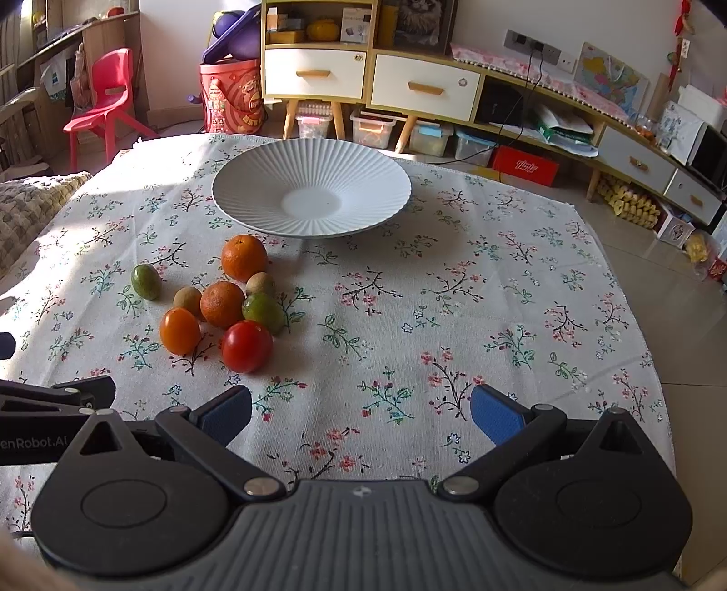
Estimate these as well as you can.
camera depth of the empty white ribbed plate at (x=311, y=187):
38.4 cm.
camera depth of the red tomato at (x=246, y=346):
21.5 cm.
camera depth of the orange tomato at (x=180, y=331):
22.0 cm.
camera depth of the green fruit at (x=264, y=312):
24.1 cm.
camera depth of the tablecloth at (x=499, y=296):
31.1 cm.
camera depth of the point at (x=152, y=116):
131.4 cm.
